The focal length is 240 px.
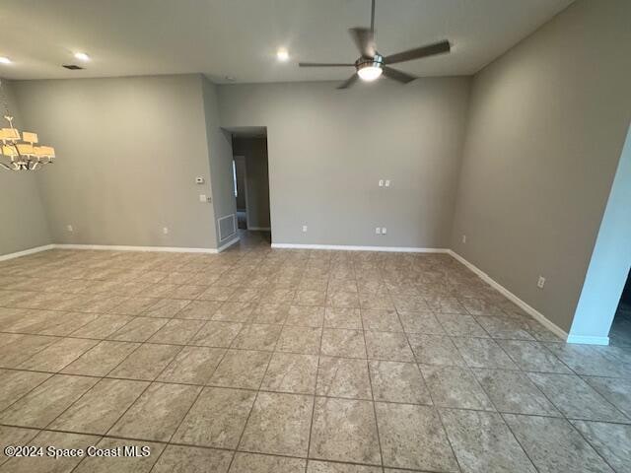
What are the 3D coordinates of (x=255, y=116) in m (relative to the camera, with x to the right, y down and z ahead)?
(-1.17, -2.35, 4.74)

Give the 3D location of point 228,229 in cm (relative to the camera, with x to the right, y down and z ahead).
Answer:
(-194, -16, 538)

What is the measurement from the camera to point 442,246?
4922 mm

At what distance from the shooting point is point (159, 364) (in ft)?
6.77

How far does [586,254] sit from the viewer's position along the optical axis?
2.19m

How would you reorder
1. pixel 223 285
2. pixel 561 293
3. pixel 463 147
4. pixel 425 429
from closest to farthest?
pixel 425 429 < pixel 561 293 < pixel 223 285 < pixel 463 147

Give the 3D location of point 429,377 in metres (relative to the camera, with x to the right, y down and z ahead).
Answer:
(0.91, 1.13, 1.93)

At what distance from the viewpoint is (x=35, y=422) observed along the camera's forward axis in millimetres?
1563

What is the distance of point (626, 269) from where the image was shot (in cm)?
213

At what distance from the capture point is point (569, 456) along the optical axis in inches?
54.3

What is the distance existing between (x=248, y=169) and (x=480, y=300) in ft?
20.3

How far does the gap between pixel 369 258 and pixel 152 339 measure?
352 centimetres

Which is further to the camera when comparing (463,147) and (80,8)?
(463,147)

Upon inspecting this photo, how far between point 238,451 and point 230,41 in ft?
13.9

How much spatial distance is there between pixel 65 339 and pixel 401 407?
3116mm

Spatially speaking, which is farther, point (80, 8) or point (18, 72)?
point (18, 72)

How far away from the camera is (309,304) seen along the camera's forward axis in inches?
119

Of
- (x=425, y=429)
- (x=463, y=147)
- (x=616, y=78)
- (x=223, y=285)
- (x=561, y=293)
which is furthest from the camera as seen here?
(x=463, y=147)

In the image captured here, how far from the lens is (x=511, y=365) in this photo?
6.78 ft

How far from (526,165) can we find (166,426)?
432 centimetres

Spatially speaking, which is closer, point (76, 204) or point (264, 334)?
point (264, 334)

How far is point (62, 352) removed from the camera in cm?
219

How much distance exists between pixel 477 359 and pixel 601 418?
0.72m
